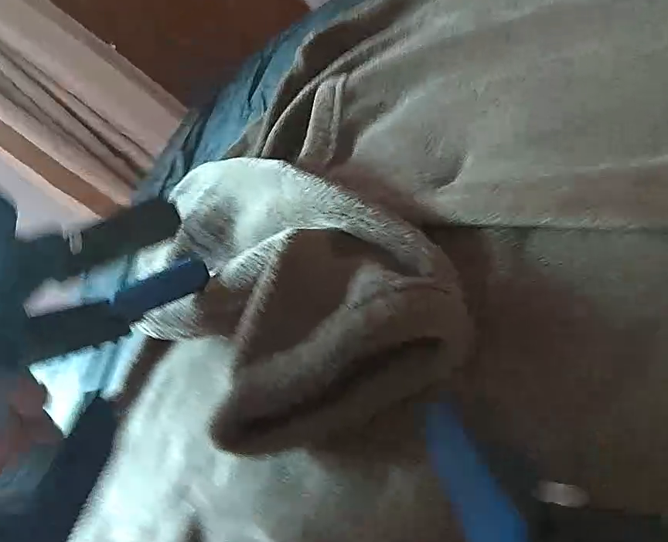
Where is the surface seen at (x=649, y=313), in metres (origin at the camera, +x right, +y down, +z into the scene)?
(0.090, 0.012, 0.114)

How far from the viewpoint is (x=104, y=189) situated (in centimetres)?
99.7

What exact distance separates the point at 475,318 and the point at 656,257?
64 mm

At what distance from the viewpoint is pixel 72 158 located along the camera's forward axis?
3.087ft

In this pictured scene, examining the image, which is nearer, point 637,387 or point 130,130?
point 637,387

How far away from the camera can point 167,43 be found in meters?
1.320

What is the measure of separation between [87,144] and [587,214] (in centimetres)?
109.2

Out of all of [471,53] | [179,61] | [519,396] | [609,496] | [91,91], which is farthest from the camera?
[179,61]

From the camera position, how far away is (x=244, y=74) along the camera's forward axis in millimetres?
573

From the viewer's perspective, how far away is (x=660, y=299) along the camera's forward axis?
11.3 centimetres

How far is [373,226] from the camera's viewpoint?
7.24 inches

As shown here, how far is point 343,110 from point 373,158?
0.173 ft

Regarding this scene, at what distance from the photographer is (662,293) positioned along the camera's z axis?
4.47 inches

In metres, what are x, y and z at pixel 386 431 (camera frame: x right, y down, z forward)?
(0.019, 0.055, 0.156)

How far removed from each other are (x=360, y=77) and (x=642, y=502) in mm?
253

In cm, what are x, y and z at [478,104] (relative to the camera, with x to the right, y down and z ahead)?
(6.8, -7.5, 20.2)

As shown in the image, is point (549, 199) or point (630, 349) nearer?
point (630, 349)

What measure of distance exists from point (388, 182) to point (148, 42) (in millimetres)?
1370

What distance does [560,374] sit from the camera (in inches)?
4.91

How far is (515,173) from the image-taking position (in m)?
0.167

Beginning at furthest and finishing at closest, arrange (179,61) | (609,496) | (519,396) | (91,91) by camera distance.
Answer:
(179,61) > (91,91) > (519,396) > (609,496)

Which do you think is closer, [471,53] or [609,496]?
[609,496]
